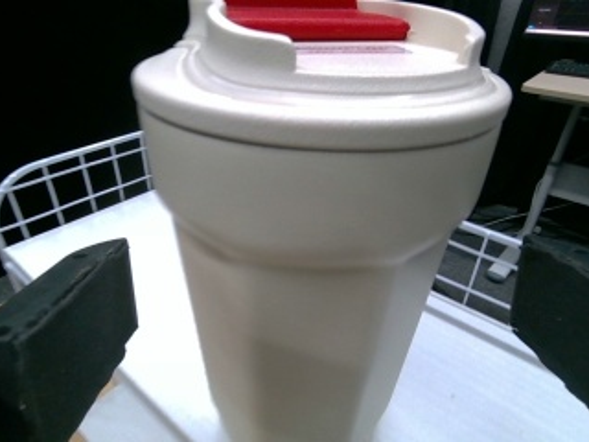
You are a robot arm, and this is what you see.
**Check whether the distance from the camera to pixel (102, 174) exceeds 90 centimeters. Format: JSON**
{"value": true}

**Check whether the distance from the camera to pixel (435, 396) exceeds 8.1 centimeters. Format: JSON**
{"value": true}

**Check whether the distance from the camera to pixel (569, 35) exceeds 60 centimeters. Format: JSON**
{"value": true}

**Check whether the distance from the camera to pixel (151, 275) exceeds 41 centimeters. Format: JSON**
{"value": false}

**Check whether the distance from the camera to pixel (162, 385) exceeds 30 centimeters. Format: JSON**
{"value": false}

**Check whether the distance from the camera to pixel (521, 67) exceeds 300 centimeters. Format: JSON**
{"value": false}

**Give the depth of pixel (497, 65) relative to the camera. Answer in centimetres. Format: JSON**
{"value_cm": 169}

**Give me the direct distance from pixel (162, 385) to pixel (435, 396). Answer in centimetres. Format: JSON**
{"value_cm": 13}

